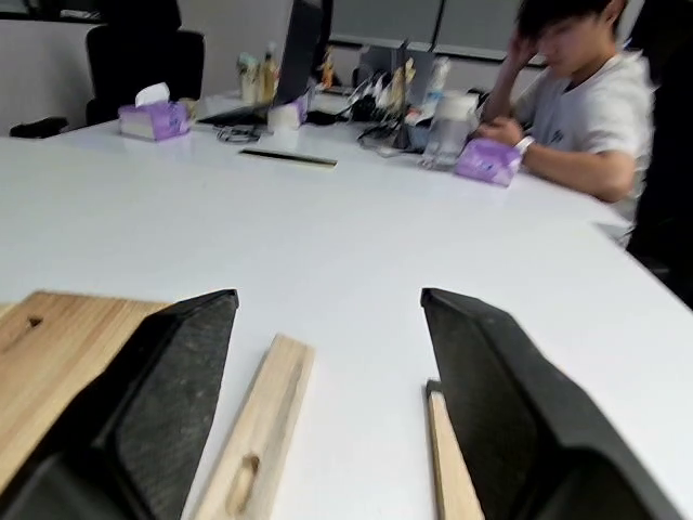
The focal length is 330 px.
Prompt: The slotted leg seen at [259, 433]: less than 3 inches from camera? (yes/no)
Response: No

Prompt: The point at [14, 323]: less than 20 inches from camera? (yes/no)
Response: Yes

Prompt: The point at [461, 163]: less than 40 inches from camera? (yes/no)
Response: Yes

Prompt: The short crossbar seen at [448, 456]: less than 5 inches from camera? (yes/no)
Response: No

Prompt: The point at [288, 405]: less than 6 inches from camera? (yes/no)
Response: No

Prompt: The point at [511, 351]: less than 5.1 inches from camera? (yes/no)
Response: Yes

